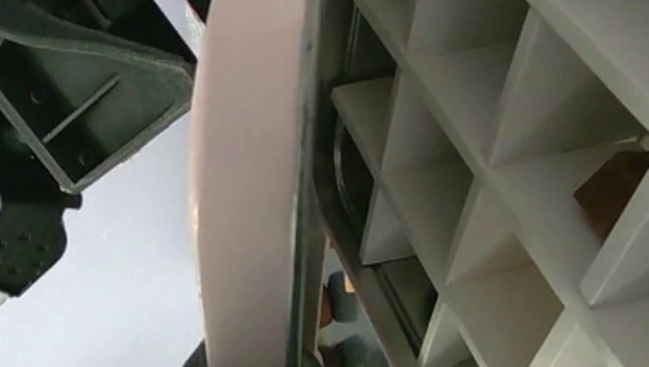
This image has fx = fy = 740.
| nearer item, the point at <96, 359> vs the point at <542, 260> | the point at <542, 260> |
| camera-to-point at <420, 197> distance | 22.3cm |
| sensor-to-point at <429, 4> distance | 19.5cm |
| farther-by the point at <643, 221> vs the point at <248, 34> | 4.1cm |
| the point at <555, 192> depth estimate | 17.0cm |
